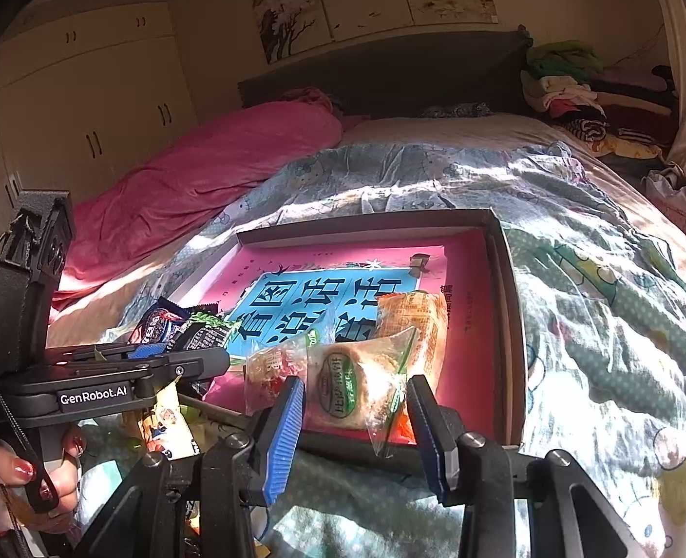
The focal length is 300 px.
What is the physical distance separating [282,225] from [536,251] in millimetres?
272

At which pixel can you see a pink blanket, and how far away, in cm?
(191, 179), 64.4 cm

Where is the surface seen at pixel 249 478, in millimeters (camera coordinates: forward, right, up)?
(61, -25, -50)

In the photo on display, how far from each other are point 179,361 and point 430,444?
0.447ft

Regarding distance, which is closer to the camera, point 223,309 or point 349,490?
point 349,490

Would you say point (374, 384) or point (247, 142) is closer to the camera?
point (374, 384)

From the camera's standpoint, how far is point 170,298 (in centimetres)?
27.3

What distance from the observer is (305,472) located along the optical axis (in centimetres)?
12.7

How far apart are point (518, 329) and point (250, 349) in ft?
0.607

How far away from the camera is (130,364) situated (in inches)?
4.38

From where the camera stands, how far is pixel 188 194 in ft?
2.055

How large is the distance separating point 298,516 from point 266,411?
7.7 centimetres

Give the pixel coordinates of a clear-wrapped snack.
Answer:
(274, 369)

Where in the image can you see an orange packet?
(410, 320)

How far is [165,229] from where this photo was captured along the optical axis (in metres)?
0.595

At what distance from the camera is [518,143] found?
2.174 feet

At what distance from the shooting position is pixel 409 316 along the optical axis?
16.5 cm

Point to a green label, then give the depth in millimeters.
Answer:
(347, 384), 107 millimeters

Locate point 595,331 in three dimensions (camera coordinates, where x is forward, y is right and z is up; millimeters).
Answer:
(140, 162, -30)

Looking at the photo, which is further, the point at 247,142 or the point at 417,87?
the point at 417,87

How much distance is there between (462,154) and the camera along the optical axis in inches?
19.80

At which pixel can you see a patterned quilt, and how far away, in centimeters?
(605, 330), 13.7 centimeters
